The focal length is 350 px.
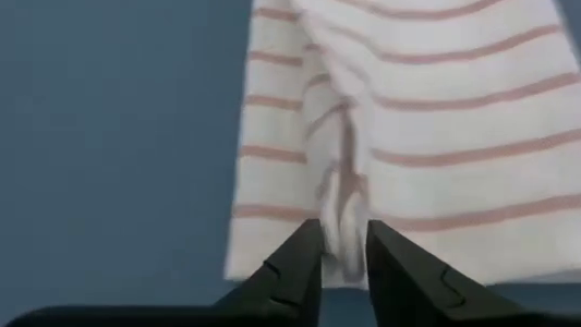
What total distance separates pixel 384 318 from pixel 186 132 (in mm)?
154

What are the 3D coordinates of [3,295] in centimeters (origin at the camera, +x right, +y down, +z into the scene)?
(-13.9, 6.5, 17.8)

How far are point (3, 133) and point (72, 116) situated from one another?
41 millimetres

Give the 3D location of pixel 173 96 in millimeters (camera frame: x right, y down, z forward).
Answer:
(-68, -39, 214)

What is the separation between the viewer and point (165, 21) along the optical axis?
239 mm

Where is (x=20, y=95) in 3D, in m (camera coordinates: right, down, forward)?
(-0.165, -0.042, 0.226)

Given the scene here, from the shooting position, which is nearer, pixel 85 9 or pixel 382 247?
pixel 382 247

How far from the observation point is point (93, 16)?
0.247 m

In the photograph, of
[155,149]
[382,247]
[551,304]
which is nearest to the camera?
[382,247]

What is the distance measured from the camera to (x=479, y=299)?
0.059 metres

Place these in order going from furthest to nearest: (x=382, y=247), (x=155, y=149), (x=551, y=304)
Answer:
(x=155, y=149) > (x=551, y=304) > (x=382, y=247)

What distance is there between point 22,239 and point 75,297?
0.046 metres

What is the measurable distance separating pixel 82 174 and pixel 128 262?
0.192ft

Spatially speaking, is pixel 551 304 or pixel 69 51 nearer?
pixel 551 304

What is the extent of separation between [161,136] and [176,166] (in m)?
0.021

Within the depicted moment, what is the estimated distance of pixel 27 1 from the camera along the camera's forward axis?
259 millimetres

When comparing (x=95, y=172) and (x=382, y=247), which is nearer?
(x=382, y=247)

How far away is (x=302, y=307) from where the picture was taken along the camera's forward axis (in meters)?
0.060

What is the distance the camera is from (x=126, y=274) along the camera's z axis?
17.4 centimetres

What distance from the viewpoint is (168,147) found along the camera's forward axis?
20.0 cm

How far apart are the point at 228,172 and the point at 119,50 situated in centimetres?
11.6

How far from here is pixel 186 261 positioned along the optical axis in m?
0.174

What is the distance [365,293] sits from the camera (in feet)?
0.516
